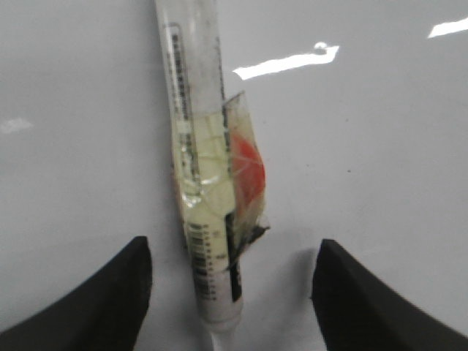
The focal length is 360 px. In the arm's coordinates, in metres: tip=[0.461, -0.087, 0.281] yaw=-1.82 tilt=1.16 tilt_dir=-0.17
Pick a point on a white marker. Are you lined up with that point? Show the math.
White marker: at (201, 168)
Going straight down, the gripper lands at: (233, 263)
Error right in the picture ~ -0.004 m
Error up in the picture ~ 0.007 m
Picture right, in the arm's axes = (cos(yaw), sin(yaw)) = (cos(-1.82), sin(-1.82)) = (-0.247, -0.969)
Picture up, in the arm's axes = (-sin(yaw), cos(yaw)) = (0.969, -0.247)
Move = error right * picture right + error up * picture up = -0.004 * (-0.247, -0.969) + 0.007 * (0.969, -0.247) = (0.008, 0.002) m
Goal = tip + move = (0.461, -0.087) + (0.008, 0.002) = (0.469, -0.085) m
Distance to move = sqrt(0.008**2 + 0.002**2) = 0.008 m
Lined up (within 0.02 m)? 0.008 < 0.02, so yes
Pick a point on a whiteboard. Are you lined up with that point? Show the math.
Whiteboard: at (380, 146)
Going straight down, the gripper lands at: (233, 263)
Error right in the picture ~ 0.053 m
Error up in the picture ~ 0.034 m
Picture right, in the arm's axes = (cos(yaw), sin(yaw)) = (cos(-1.82), sin(-1.82)) = (-0.247, -0.969)
Picture up, in the arm's axes = (-sin(yaw), cos(yaw)) = (0.969, -0.247)
Move = error right * picture right + error up * picture up = 0.053 * (-0.247, -0.969) + 0.034 * (0.969, -0.247) = (0.020, -0.060) m
Goal = tip + move = (0.461, -0.087) + (0.020, -0.060) = (0.481, -0.147) m
Distance to move = sqrt(0.020**2 + (-0.060)**2) = 0.063 m
Lined up (within 0.02 m)? 0.063 >= 0.02, so no
